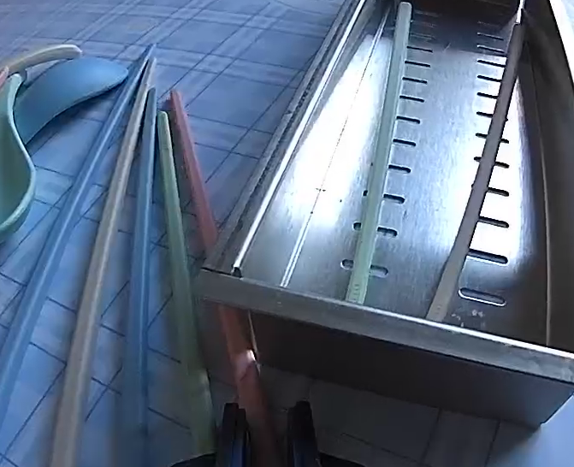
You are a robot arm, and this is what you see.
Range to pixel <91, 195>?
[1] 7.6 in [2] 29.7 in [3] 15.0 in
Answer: 1
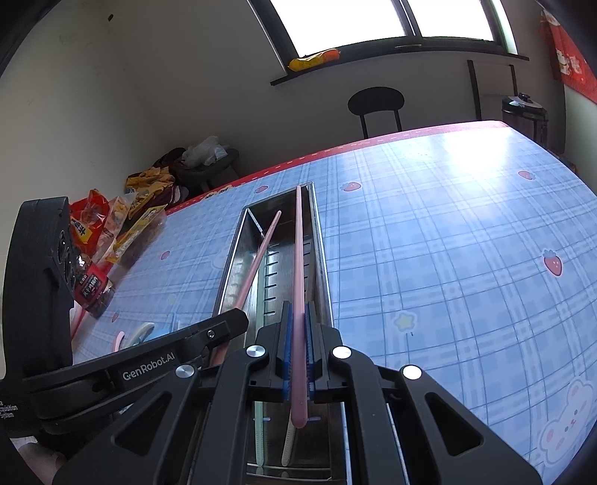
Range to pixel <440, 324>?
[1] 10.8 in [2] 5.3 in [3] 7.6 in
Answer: 2
